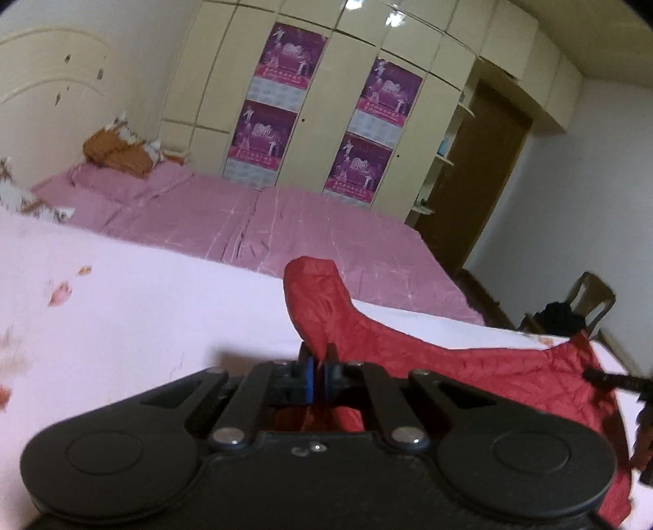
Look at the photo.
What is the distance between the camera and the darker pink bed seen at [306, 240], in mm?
1197 millimetres
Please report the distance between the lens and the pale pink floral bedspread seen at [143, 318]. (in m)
0.23 metres
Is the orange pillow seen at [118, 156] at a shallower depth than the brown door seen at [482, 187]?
yes
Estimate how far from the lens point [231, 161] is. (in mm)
2028 millimetres
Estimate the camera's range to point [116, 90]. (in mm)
1005 millimetres
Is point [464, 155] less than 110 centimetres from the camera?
no
